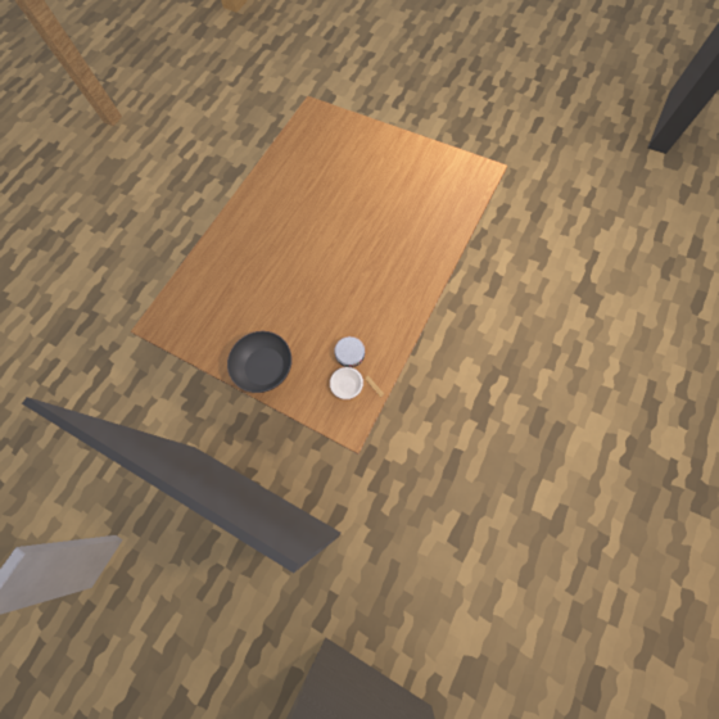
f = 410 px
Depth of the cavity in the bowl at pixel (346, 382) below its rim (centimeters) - 2.2 cm
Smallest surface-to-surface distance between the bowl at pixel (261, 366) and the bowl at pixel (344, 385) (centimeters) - 11.4 cm
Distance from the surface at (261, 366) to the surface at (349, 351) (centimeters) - 25.9 cm
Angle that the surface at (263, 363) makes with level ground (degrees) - 0°
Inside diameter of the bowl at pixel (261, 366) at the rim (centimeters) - 17.5 cm
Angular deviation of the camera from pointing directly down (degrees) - 20°
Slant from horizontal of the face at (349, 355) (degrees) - 1°
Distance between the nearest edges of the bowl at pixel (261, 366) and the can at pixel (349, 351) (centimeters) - 11.8 cm
